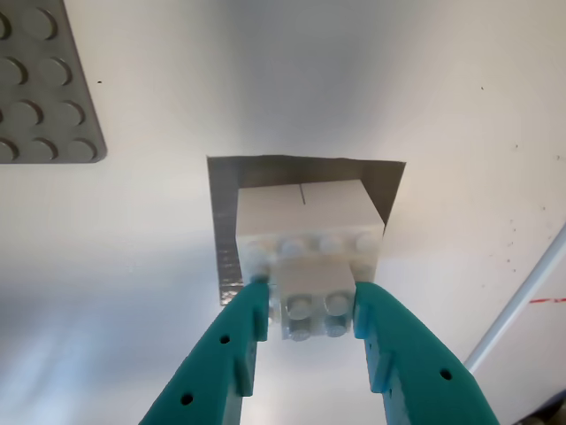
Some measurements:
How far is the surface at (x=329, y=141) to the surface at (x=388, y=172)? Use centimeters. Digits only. 2.0
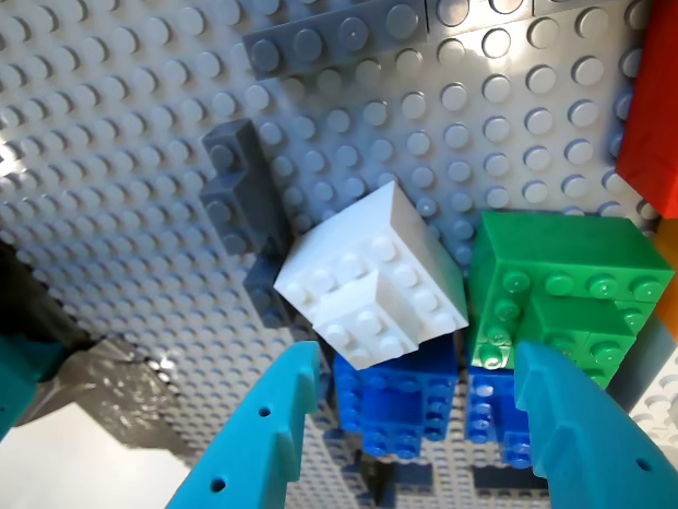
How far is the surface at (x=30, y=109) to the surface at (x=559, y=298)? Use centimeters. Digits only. 11.8
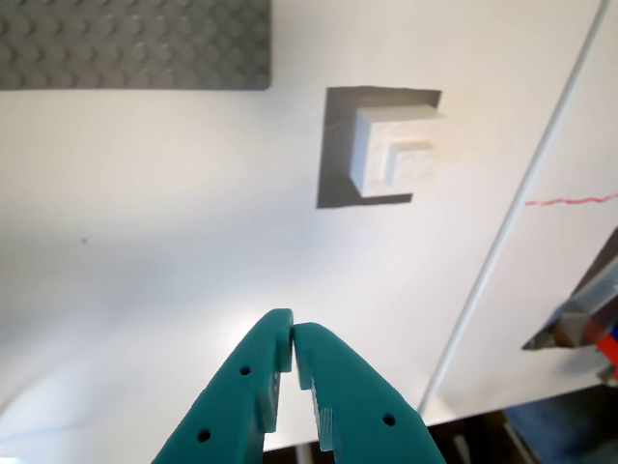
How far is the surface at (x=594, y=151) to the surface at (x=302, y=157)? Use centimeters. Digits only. 15.1
